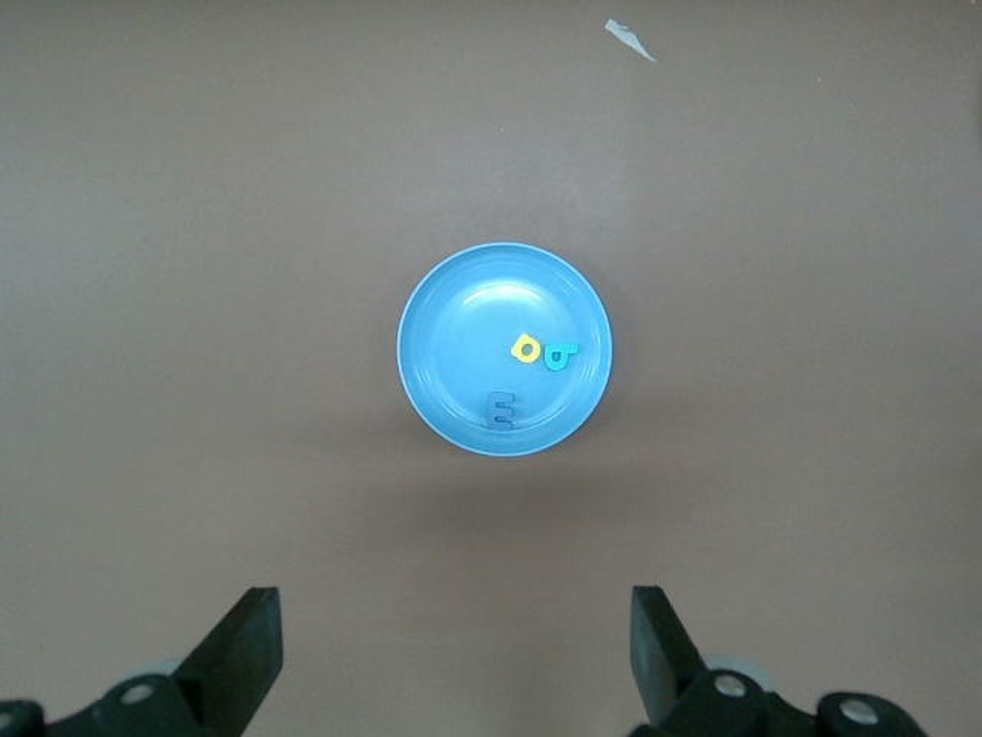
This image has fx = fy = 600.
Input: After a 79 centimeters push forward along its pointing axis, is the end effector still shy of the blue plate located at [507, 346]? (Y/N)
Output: N
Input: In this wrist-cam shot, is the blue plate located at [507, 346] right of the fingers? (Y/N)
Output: Y
